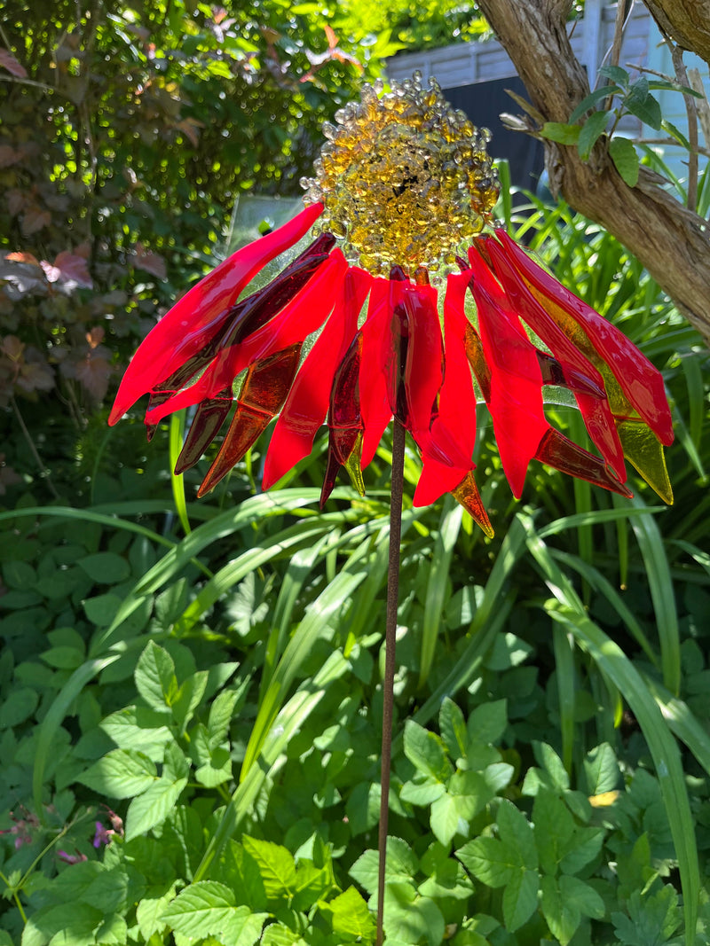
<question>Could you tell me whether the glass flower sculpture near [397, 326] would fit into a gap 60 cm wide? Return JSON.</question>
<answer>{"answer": true}</answer>
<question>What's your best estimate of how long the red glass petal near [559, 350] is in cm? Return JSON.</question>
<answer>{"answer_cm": 14.2}</answer>
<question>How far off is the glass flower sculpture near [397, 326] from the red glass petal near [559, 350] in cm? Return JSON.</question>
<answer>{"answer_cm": 8.5}</answer>
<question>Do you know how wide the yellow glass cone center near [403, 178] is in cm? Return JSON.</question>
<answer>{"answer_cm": 9.9}</answer>
